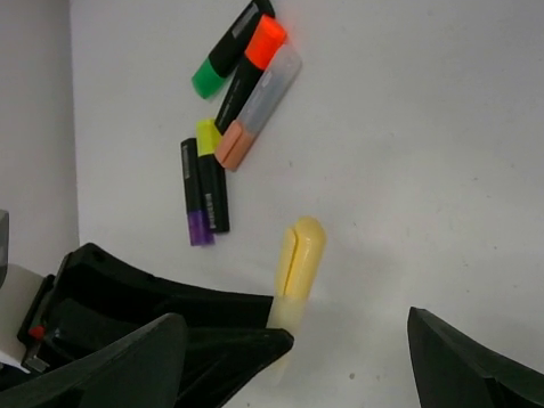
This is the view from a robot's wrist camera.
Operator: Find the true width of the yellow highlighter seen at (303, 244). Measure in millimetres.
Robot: About 21 millimetres
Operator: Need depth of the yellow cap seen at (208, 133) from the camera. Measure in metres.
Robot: About 0.410 metres
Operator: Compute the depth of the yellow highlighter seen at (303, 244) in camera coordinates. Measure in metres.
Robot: About 0.224 metres
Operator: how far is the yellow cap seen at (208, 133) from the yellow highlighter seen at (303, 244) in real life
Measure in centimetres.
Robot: About 23.4 centimetres
